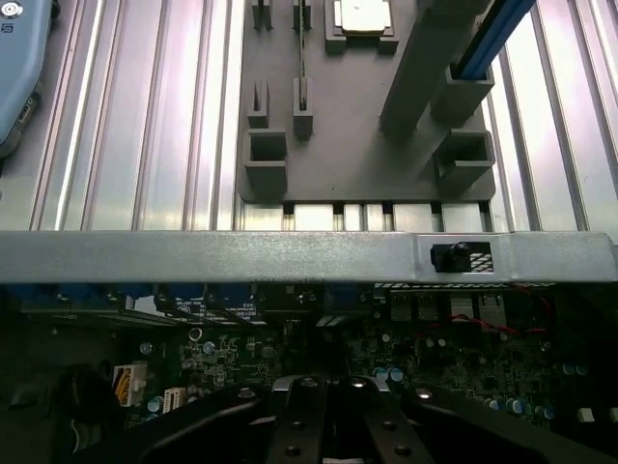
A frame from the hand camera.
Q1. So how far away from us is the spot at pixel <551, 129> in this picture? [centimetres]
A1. Around 33.3 cm.

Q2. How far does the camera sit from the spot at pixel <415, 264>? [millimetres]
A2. That's 119 mm.

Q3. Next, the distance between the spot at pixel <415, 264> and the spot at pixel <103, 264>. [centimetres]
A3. Around 9.6 cm.

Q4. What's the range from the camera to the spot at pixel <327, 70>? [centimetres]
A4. 33.7 cm.

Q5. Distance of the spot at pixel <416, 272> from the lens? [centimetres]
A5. Depth: 11.8 cm.

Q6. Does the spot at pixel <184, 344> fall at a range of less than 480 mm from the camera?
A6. Yes.

